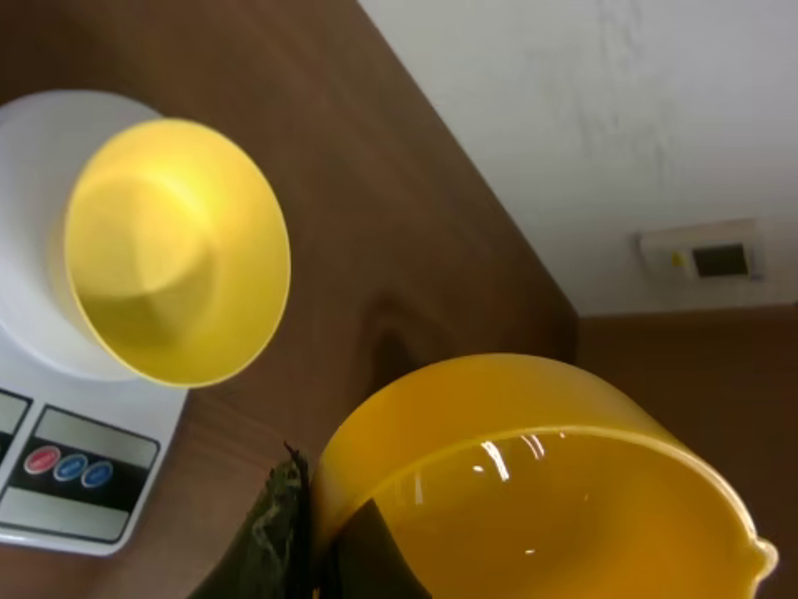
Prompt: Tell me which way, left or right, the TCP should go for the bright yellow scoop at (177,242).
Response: Left

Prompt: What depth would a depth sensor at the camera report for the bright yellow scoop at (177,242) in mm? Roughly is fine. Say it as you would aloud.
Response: Two hundred eighty-six millimetres

